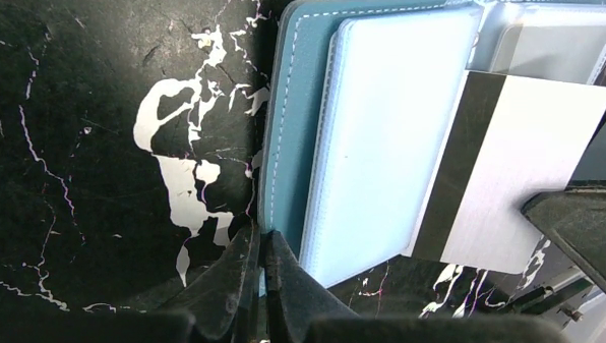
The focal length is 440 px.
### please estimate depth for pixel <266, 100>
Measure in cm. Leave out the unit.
13

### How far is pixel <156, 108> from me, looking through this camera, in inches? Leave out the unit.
4

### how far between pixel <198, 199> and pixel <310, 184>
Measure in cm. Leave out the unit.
3

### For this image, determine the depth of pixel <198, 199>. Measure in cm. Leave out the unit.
13

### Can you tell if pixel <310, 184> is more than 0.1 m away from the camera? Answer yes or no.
Yes

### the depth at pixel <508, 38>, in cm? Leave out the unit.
15

